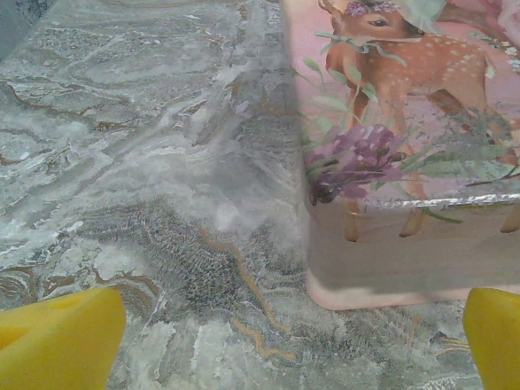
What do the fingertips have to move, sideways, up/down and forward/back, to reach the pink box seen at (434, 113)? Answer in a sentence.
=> The end effector reaches the pink box seen at (434, 113) with its fingertips after moving 0.036 m right, 0.048 m up and 0.017 m forward.
